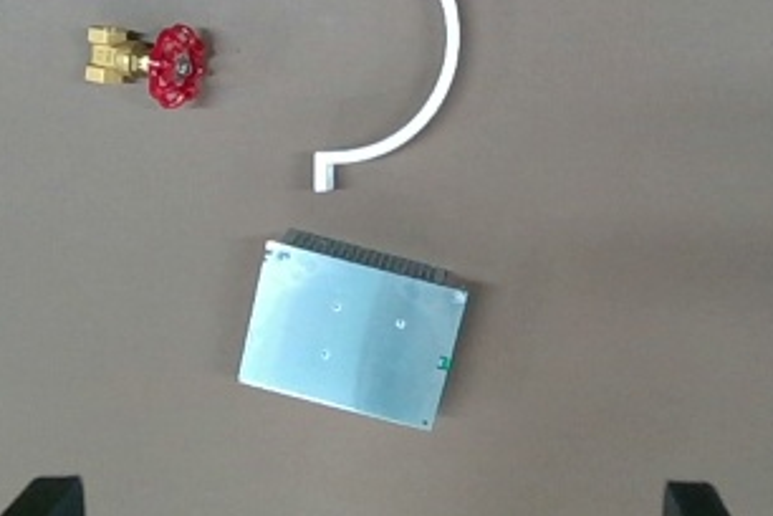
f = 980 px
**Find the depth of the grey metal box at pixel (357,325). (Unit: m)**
Around 0.619 m.

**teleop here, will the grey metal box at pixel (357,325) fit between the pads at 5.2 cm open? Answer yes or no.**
No.

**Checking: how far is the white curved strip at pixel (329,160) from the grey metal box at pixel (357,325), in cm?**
Around 10.5 cm.

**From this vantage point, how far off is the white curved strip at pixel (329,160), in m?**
Around 0.615 m.

